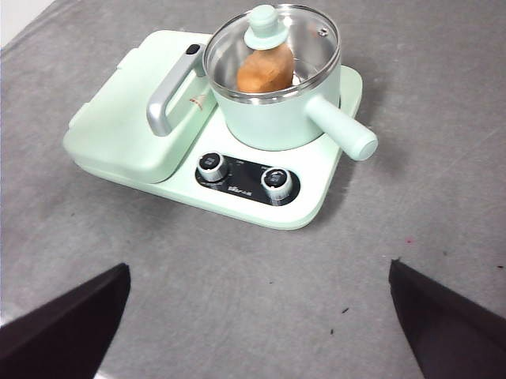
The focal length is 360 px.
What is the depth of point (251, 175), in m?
0.420
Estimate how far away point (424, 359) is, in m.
0.102
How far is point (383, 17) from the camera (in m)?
0.623
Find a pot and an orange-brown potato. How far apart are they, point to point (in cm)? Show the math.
Pot: at (277, 118), depth ≈ 38.8 cm
Orange-brown potato: at (266, 69), depth ≈ 39.8 cm
Gap across the image ≈ 5.8 cm
Depth gap = 39.8 − 38.8 = 1.0 cm
Distance = √(gap across the image² + depth gap²) = √(5.8² + 1.0²) = 5.9 cm
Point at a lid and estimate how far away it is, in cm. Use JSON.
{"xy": [272, 39], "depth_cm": 37.1}
